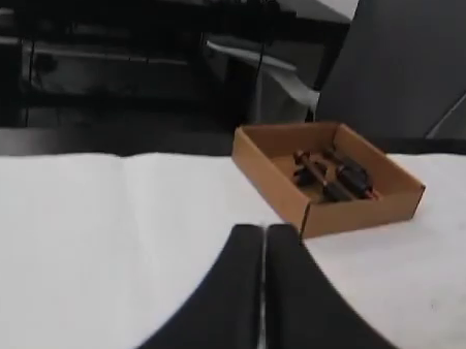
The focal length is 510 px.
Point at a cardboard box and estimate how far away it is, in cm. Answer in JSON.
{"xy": [306, 207], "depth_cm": 45.6}
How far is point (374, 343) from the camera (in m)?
0.071
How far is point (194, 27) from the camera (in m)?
1.336
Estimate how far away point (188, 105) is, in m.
2.363
